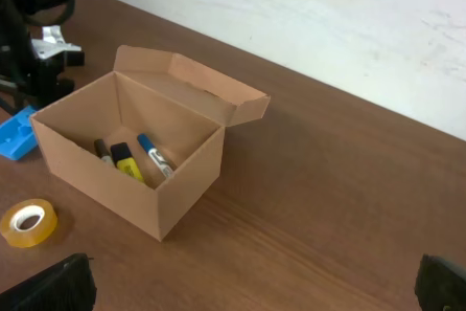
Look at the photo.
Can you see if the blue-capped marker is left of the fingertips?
Yes.
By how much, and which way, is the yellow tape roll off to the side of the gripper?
Just about 26.8 cm to the left.
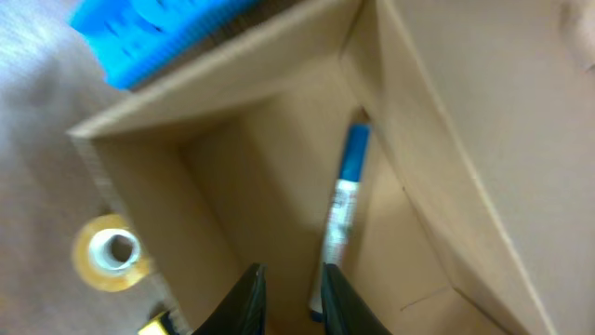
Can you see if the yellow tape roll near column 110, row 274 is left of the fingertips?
Yes.
